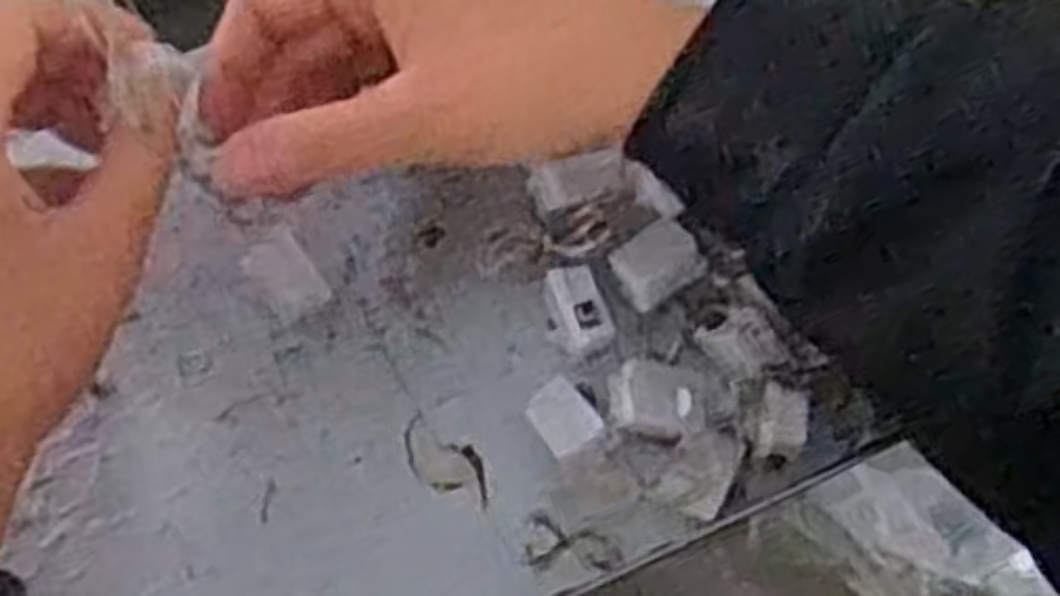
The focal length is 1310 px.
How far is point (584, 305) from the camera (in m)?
0.398
